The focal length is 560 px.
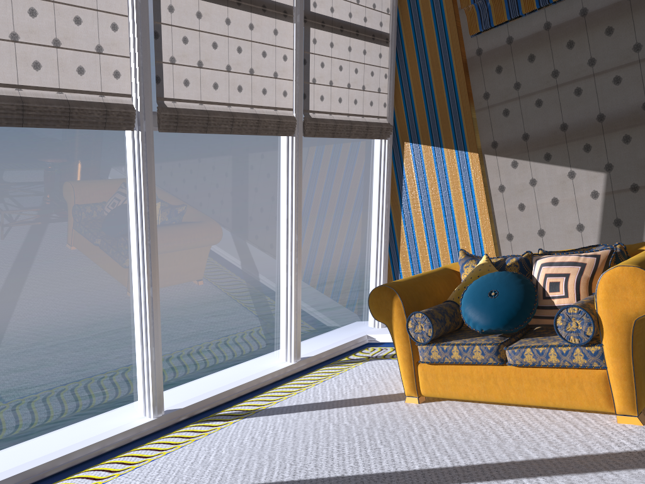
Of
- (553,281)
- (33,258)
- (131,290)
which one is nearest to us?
(553,281)

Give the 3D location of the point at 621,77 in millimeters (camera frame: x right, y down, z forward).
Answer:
(2362, -1400, 4602)

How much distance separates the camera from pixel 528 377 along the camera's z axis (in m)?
3.19

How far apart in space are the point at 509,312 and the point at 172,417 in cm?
265

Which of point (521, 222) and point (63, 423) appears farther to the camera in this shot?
point (63, 423)

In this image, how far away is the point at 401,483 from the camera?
2.63 meters

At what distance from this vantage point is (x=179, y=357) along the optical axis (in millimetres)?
26610

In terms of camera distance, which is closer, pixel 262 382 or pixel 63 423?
pixel 262 382

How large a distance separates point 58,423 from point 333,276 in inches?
584

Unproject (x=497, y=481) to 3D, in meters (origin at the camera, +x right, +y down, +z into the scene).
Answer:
(0.73, 1.04, 2.49)

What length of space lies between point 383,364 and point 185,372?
2362 cm

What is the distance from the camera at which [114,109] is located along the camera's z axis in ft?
11.9

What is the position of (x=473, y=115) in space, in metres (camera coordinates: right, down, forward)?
(1.36, -1.31, 5.49)

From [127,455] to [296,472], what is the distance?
4.64 feet

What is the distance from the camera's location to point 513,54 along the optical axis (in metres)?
5.16

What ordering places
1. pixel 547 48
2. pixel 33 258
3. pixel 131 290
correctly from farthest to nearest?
pixel 131 290 → pixel 33 258 → pixel 547 48

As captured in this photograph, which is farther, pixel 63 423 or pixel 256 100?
pixel 63 423

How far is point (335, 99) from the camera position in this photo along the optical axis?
533 cm

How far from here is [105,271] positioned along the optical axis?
24.6 m

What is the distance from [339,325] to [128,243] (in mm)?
12162

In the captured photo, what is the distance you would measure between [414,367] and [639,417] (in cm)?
136

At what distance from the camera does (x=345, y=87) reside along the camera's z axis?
5418mm

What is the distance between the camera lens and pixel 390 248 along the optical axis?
6.30m
